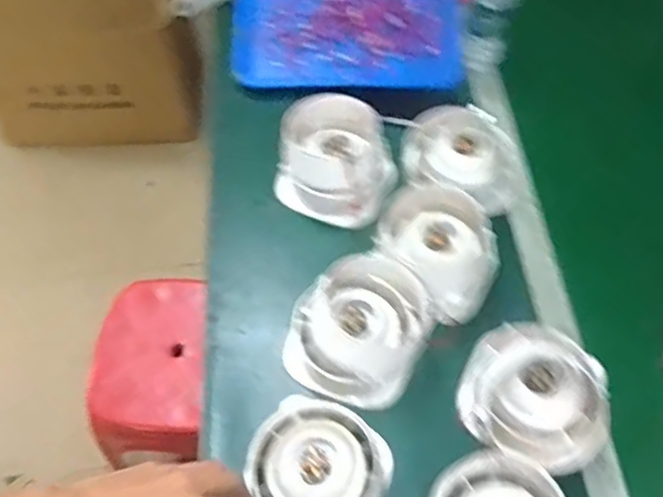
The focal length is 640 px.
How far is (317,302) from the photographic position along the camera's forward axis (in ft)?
2.312

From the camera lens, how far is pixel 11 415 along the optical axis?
5.317 feet

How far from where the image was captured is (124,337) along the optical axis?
107.2 centimetres

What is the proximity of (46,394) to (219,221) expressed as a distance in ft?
3.453

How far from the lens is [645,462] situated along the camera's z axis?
1.136 metres

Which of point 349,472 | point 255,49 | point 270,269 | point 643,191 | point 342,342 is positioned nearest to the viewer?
point 349,472

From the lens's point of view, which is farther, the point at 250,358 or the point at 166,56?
the point at 166,56

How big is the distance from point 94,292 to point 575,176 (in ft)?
4.129

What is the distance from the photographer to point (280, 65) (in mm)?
970

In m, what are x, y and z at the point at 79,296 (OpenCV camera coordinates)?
(-0.676, 0.129, 1.744)

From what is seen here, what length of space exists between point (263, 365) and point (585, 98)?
0.894 meters

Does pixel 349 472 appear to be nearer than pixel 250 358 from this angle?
Yes

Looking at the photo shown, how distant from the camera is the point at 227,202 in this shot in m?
0.879

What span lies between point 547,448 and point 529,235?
29.4 centimetres

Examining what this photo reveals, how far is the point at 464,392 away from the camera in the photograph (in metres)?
0.690

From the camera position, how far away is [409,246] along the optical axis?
0.737m

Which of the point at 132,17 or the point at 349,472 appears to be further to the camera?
the point at 132,17

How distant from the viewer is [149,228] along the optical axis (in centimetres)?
183.3

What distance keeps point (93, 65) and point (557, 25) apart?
112.7 cm

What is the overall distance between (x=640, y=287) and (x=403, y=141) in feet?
1.981

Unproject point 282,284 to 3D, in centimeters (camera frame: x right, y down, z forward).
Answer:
(-6.0, 4.4, 79.4)

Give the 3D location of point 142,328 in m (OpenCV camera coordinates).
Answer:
(-0.317, 0.134, 1.085)

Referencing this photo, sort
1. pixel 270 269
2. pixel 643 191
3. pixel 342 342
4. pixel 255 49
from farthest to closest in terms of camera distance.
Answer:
pixel 643 191
pixel 255 49
pixel 270 269
pixel 342 342
